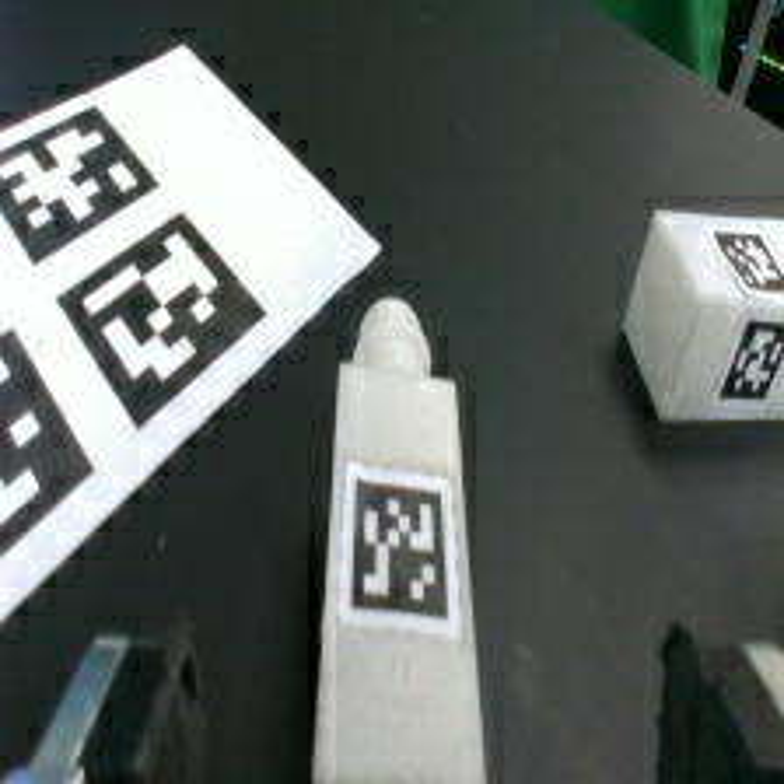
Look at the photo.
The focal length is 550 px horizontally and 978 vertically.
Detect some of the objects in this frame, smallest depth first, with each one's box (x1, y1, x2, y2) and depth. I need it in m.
white block: [312, 301, 486, 784]; 0.103 m
white marker sheet: [340, 462, 462, 637]; 0.115 m
white block: [623, 214, 784, 420]; 0.179 m
white marker sheet: [0, 49, 378, 620]; 0.202 m

